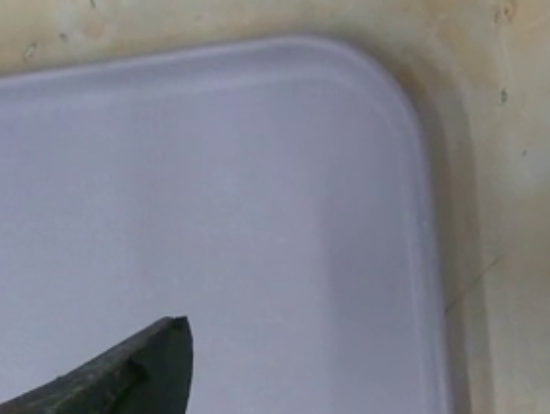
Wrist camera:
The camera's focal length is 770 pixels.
* **distance camera to point 500,280:** 19.2cm
* **point 482,61 z-depth:** 18.9cm
* **farther-by point 135,178 vs point 53,399:** 12.5cm
* **point 59,264 depth:** 24.5cm
* **distance between point 59,264 and point 322,147:** 9.3cm
* **point 322,147-point 75,264 closer to camera:** point 322,147
